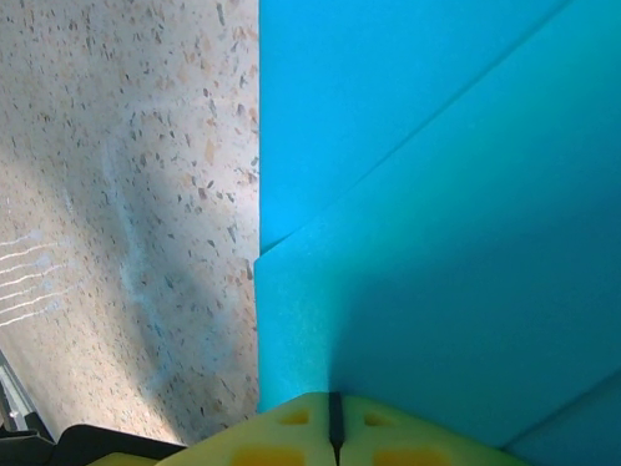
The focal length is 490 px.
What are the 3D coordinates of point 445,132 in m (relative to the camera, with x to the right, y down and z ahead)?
(0.017, -0.012, 0.060)

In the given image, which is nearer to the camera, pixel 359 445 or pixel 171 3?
pixel 359 445

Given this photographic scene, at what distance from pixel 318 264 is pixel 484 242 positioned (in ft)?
0.107

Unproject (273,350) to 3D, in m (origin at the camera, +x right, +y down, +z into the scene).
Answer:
(-0.008, 0.025, 0.106)

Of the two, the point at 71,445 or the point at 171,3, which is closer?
the point at 171,3

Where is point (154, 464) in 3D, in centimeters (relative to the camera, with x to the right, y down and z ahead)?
(-4.2, 6.3, 13.3)

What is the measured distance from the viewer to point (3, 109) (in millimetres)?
229

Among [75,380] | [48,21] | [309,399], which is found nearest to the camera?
[309,399]

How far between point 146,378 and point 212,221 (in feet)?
0.330

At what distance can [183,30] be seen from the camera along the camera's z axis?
9.8 cm

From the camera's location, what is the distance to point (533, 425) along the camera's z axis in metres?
0.063

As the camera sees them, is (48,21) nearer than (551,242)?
No

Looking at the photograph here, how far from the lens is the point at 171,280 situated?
0.456ft

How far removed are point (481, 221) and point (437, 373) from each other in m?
0.026

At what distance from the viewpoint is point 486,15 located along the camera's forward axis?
5.2 cm

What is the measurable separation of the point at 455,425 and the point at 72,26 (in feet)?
0.464

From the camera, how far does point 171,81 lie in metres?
0.107

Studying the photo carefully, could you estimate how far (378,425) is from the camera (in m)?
0.075

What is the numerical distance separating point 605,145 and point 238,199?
0.226ft

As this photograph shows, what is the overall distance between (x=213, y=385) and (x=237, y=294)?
1.57 inches

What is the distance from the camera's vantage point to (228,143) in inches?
3.82

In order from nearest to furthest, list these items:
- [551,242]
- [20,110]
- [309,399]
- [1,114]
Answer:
[551,242]
[309,399]
[20,110]
[1,114]

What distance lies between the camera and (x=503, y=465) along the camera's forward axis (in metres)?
0.062
